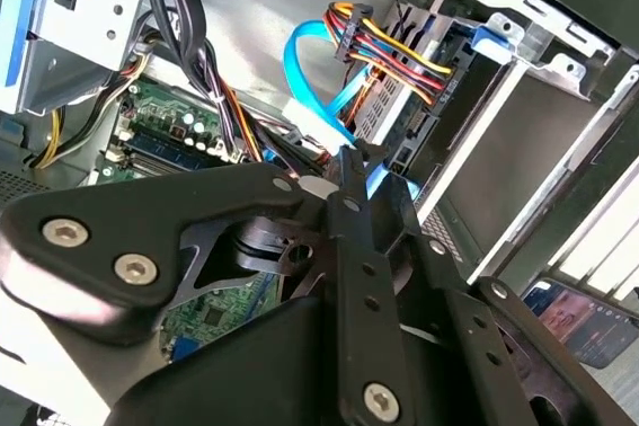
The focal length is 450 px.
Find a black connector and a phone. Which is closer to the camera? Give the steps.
Black connector: at (362, 11), depth ~ 18.3 cm
Phone: at (595, 329), depth ~ 47.4 cm
Depths: 18.3 < 47.4
Closer: black connector
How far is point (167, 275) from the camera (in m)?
0.071
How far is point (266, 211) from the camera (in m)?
0.103
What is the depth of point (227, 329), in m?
0.435
